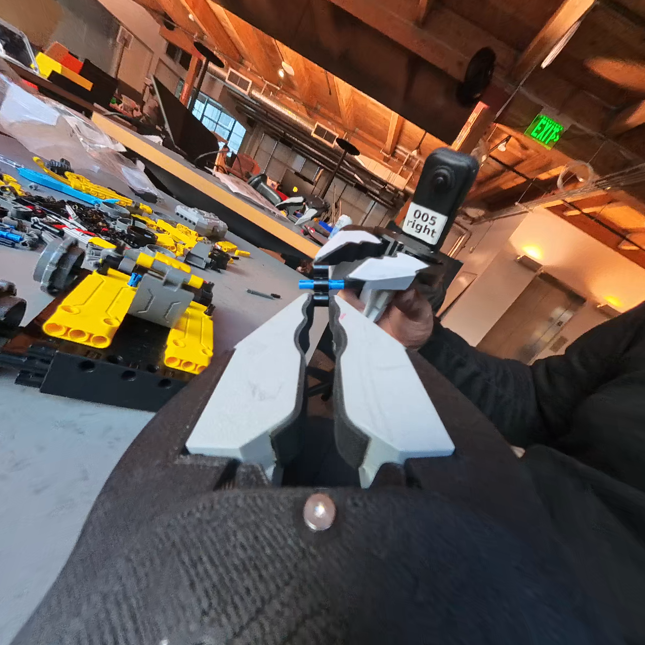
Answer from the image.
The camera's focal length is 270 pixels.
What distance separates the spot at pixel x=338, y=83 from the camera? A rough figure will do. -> It's roughly 492 cm from the lens.
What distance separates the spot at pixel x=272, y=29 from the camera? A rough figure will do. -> It's roughly 347 cm from the lens.
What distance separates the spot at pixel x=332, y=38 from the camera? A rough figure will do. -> It's roughly 339 cm from the lens.
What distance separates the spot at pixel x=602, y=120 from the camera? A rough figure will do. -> It's roughly 305 cm from the lens.
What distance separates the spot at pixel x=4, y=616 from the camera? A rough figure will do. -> It's roughly 7 cm from the lens.
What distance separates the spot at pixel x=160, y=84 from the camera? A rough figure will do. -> It's roughly 81 cm from the lens.
